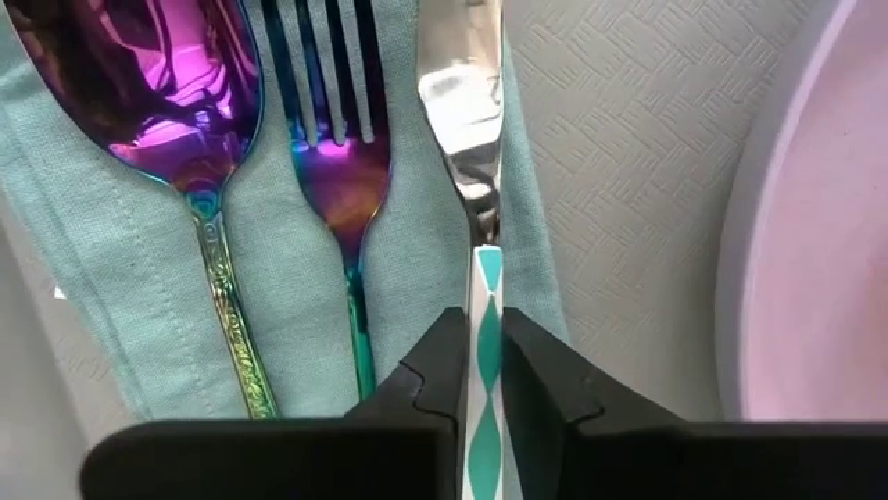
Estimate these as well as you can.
Would you disagree or agree that, from the camera's view, the spoon at 153,84 is not on the gripper's right? -> agree
Splitting the image with a vertical line between the knife at 465,111 and the spoon at 153,84, is the spoon at 153,84 in the right or left part? -> left
